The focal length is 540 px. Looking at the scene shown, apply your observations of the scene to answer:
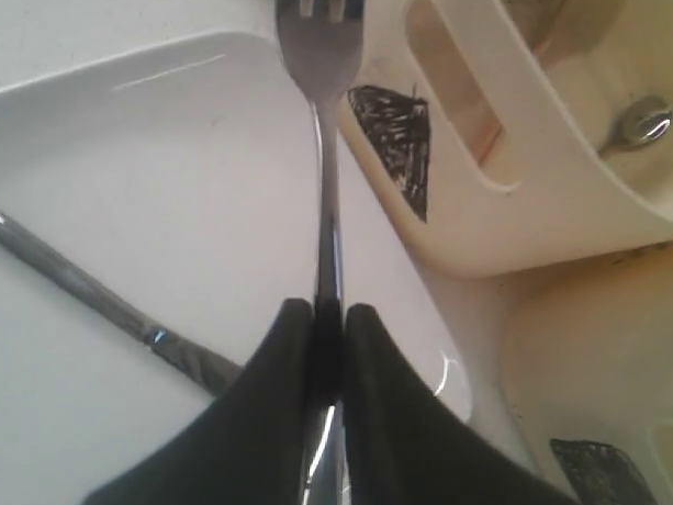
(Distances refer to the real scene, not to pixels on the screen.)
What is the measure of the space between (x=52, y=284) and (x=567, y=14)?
0.360 meters

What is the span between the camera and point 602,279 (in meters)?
0.244

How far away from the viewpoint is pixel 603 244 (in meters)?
0.194

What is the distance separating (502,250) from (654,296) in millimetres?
57

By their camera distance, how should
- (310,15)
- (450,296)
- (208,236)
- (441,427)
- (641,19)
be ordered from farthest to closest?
1. (641,19)
2. (450,296)
3. (208,236)
4. (310,15)
5. (441,427)

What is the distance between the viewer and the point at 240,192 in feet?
0.847

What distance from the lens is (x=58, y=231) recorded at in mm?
231

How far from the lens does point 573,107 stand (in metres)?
0.360

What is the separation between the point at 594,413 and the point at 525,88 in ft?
0.450

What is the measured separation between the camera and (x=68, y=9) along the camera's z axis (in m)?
0.262

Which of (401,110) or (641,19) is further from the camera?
(641,19)

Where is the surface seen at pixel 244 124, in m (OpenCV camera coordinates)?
(-0.046, -0.064, 0.266)

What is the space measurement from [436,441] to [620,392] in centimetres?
17.3

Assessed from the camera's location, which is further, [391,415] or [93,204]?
[93,204]

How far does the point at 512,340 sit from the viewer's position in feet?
0.948

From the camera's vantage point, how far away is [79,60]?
0.834 ft

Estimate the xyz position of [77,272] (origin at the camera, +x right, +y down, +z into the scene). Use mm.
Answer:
(-108, 8, 227)

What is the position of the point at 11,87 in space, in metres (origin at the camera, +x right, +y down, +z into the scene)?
(-0.142, -0.072, 0.235)

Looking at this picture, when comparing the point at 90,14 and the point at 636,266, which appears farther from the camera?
the point at 90,14

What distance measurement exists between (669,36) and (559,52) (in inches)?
2.61

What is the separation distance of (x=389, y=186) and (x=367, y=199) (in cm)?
1.7

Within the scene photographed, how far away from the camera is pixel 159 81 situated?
25.6 centimetres

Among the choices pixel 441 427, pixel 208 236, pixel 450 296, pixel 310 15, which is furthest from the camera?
pixel 450 296
